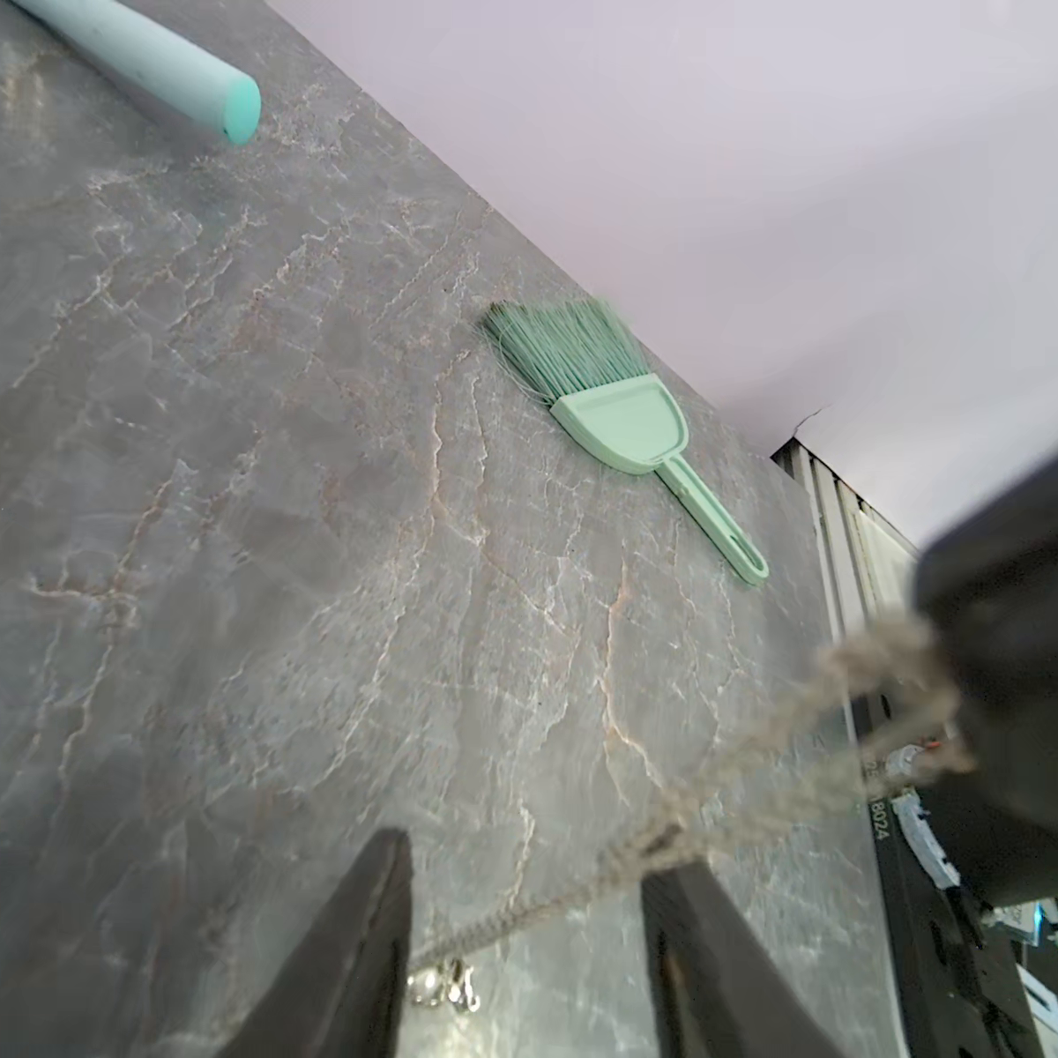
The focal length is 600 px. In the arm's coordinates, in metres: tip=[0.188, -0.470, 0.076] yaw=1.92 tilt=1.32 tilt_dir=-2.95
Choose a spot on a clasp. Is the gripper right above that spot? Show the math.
Clasp: pixel (442, 986)
Where the gripper would land: (516, 857)
Error right in the image ≈ 0.016 m (measured in the arm's xy plane; from this camera angle, the point appears left of the landing spot)
Error up in the image ≈ -0.005 m
Image right, in the arm's axes = (cos(yaw), sin(yaw)) = (cos(1.92), sin(1.92)) = (-0.342, 0.940)
Image up, in the arm's axes = (-sin(yaw), cos(yaw)) = (-0.940, -0.342)
Move = error right × image right + error up × image up = 0.016 × (-0.342, 0.940) + (-0.005) × (-0.940, -0.342) = (-0.001, 0.017) m
New position = tip + move = (0.188, -0.470) + (-0.001, 0.017) = (0.187, -0.453) m
Distance to move = √((-0.001)² + 0.017²) = 0.017 m
Lined up (within 0.02 m)? 0.017 < 0.02, so yes
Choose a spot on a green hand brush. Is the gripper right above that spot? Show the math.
Green hand brush: pixel (614, 413)
Where the gripper would land: (516, 857)
Error right in the image ≈ 0.092 m
Error up in the image ≈ 0.245 m
Image right, in the arm's axes = (cos(yaw), sin(yaw)) = (cos(1.92), sin(1.92)) = (-0.342, 0.940)
Image up, in the arm's axes = (-sin(yaw), cos(yaw)) = (-0.940, -0.342)
Move = error right × image right + error up × image up = 0.092 × (-0.342, 0.940) + 0.245 × (-0.940, -0.342) = (-0.262, 0.003) m
New position = tip + move = (0.188, -0.470) + (-0.262, 0.003) = (-0.074, -0.467) m
Distance to move = √((-0.262)² + 0.003²) = 0.262 m
Lined up (within 0.02 m)? 0.262 ≥ 0.02, so no
